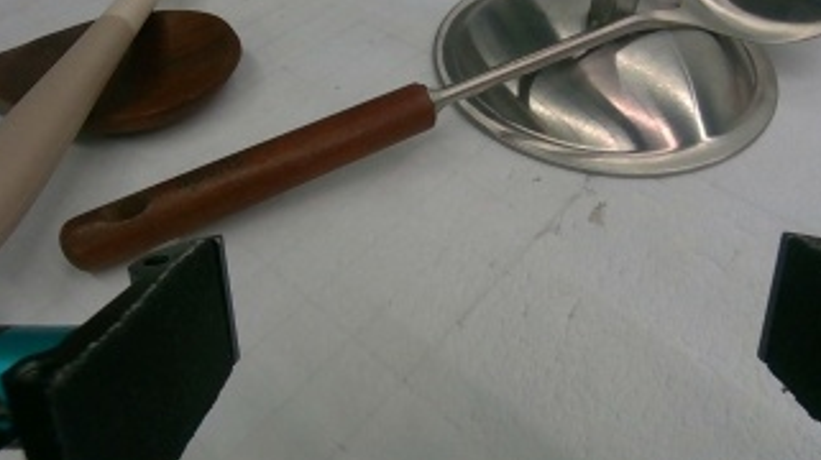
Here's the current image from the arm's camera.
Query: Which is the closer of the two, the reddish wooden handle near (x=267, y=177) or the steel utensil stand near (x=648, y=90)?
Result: reddish wooden handle
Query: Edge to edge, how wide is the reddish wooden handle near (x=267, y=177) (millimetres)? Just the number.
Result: 17
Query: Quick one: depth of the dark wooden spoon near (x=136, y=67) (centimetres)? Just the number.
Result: 23.3
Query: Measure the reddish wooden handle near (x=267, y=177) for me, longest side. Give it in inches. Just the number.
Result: 4.9
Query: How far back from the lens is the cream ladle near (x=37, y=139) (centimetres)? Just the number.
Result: 17.9
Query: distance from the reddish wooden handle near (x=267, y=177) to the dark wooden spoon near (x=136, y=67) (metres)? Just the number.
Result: 0.100
